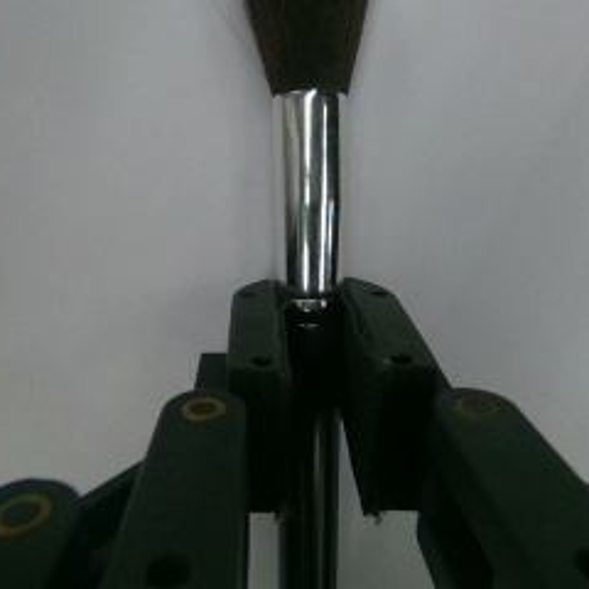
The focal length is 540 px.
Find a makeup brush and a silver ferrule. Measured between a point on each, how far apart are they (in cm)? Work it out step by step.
Makeup brush: pixel (307, 30), depth ≈ 8.3 cm
Silver ferrule: pixel (307, 109), depth ≈ 8.3 cm
Gap in the image plane ≈ 1.2 cm
Depth gap = 8.3 - 8.3 = 0.0 cm
Straight-line distance = √(gap in the image plane² + depth gap²) = √(1.2² + 0.0²) = 1.2 cm
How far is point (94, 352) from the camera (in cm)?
10.7
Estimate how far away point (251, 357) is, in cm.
7.2
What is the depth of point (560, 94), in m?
0.101
